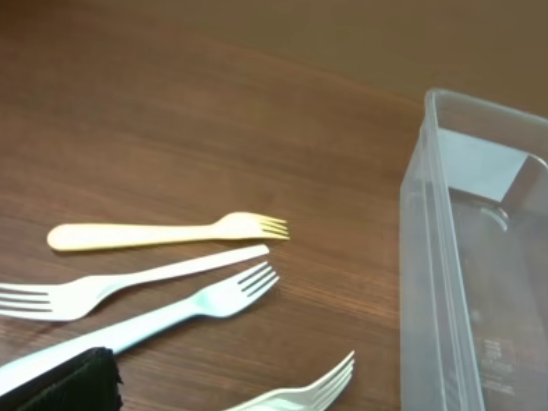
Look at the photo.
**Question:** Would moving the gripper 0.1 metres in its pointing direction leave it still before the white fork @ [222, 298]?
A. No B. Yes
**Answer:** B

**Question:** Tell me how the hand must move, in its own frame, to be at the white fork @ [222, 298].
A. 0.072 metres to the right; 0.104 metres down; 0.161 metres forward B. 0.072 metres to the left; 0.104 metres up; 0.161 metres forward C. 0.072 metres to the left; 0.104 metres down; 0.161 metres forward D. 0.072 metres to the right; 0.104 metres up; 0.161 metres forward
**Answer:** C

